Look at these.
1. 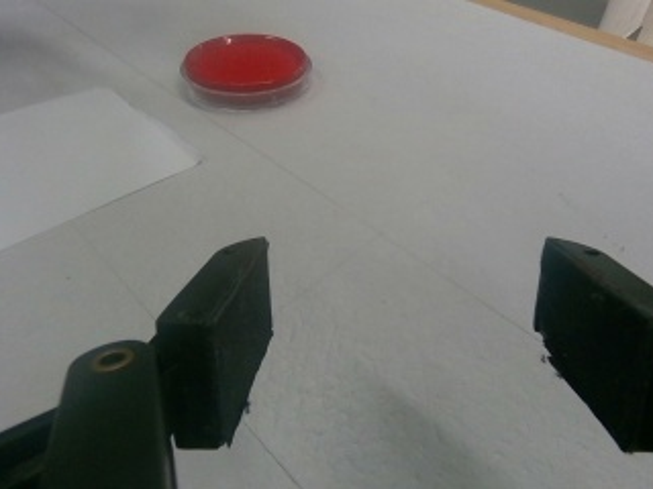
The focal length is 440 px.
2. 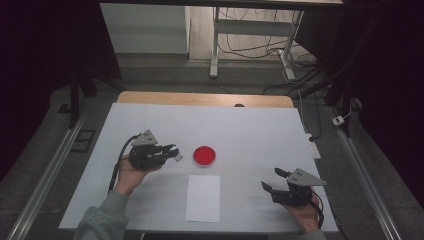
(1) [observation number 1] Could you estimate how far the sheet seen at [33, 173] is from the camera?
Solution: 22.2 centimeters.
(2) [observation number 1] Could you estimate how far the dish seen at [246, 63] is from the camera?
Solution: 27.8 centimeters.
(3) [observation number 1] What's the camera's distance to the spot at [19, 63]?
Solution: 30.4 centimeters.
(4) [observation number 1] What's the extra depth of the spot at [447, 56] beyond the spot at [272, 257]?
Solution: 14.1 centimeters.
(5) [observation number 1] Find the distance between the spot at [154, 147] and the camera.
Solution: 23.8 centimeters.
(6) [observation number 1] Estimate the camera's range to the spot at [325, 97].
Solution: 27.8 centimeters.
